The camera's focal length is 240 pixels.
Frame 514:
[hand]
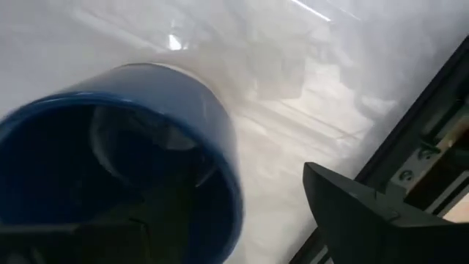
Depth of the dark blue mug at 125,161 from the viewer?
The camera is 0.172m from the dark blue mug at 125,161.
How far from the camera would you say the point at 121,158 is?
Looks like 0.171m.
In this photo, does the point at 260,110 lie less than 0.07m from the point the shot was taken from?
no
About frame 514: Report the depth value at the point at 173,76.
It's 0.134m away.
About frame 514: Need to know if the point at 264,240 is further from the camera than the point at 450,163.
yes
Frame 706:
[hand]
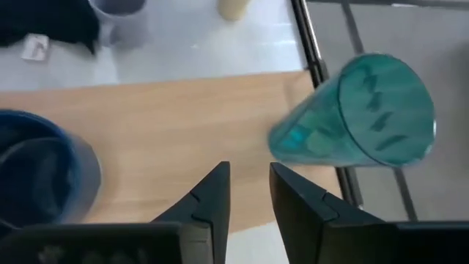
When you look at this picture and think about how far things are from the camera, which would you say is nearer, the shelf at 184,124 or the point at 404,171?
The shelf at 184,124 is the nearer one.
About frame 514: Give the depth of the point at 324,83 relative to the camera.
Its depth is about 0.164m.
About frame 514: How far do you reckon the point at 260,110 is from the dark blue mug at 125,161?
It's about 0.104m.
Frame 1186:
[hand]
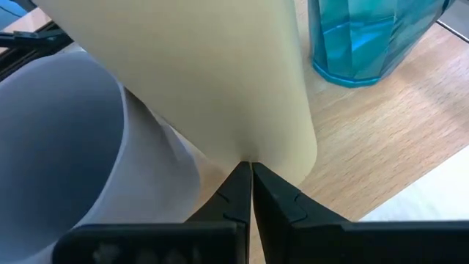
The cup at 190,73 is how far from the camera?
I'd say 0.075m.
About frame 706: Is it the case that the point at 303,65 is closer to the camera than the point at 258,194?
no
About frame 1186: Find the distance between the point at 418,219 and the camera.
Its depth is about 0.141m.
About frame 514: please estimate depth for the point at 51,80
The depth is 0.160m.
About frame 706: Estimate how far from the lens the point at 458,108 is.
I'd say 1.960m.
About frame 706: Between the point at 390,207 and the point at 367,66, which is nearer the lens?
I'd say the point at 367,66.
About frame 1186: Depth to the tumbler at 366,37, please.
About 0.127m.
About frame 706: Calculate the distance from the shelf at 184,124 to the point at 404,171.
I get 1.877m.
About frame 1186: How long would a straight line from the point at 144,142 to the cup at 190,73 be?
About 0.038m, straight-line.
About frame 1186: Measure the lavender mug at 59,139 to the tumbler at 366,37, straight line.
Roughly 0.179m in a straight line.
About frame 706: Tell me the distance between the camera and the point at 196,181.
I'd say 0.288m.
